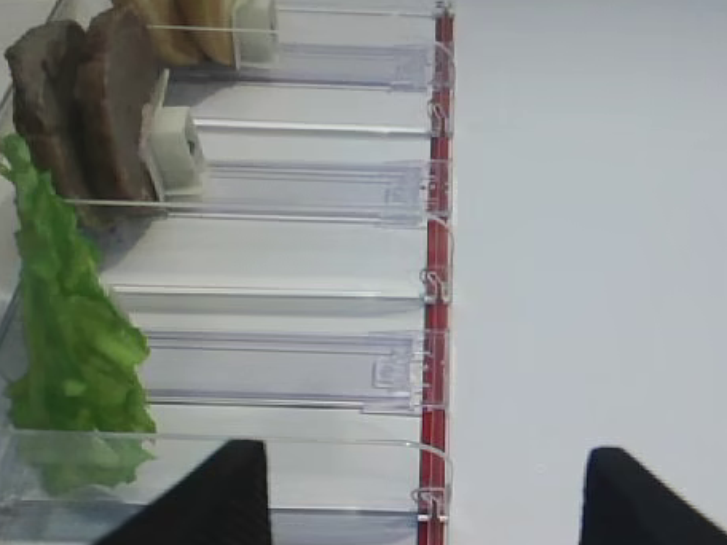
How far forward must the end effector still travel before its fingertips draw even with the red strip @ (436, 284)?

24.2 centimeters

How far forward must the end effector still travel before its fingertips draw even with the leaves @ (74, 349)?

13.3 centimeters

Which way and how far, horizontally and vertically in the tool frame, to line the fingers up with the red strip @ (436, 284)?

Right: 0.2 centimeters, then down: 5.0 centimeters

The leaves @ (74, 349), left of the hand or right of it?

Left

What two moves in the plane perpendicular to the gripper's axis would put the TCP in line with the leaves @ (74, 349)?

Left: 11.8 centimeters, then down: 3.5 centimeters

